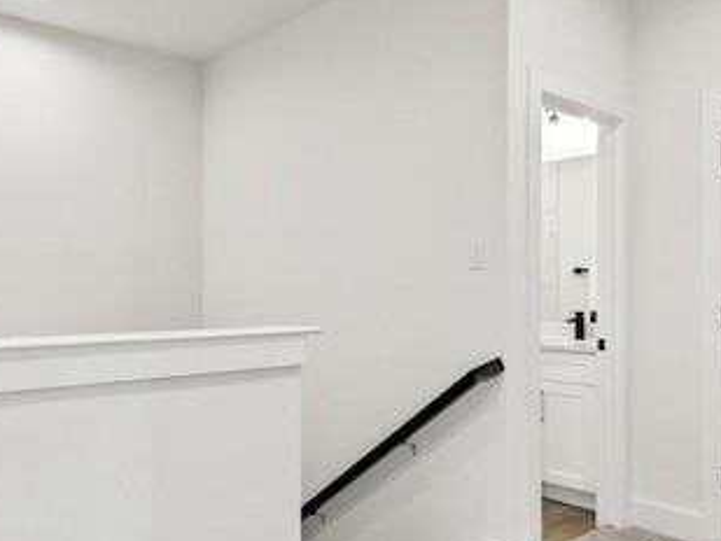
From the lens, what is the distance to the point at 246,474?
6.40ft

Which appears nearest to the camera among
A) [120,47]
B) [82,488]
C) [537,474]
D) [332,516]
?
[82,488]

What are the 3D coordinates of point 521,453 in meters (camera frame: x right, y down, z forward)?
(0.65, 0.74, 2.85)

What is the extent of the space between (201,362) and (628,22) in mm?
2779

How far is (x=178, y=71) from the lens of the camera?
192 inches

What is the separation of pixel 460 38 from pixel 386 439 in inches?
71.0

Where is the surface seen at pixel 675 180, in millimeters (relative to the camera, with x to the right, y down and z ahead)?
(1462, -414, 3319)

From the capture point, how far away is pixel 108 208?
14.8ft

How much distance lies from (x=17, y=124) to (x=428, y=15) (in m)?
2.44

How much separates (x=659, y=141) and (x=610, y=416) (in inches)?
52.6

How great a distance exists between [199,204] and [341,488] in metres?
2.31

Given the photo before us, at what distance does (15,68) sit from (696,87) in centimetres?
361

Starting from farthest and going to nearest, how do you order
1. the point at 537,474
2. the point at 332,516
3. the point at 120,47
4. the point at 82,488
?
the point at 120,47 → the point at 332,516 → the point at 537,474 → the point at 82,488

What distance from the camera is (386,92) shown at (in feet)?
11.3

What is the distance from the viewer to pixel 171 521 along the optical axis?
5.90ft

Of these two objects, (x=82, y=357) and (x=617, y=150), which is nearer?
(x=82, y=357)

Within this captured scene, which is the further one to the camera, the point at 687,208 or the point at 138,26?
the point at 138,26

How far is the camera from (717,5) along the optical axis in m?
3.21

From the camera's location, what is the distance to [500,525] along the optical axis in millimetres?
2821

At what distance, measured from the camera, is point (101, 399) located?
170 cm

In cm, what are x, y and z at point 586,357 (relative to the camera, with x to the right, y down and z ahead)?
(125, 49, 393)

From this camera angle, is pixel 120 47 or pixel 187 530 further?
pixel 120 47

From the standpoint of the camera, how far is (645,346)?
3.42 metres
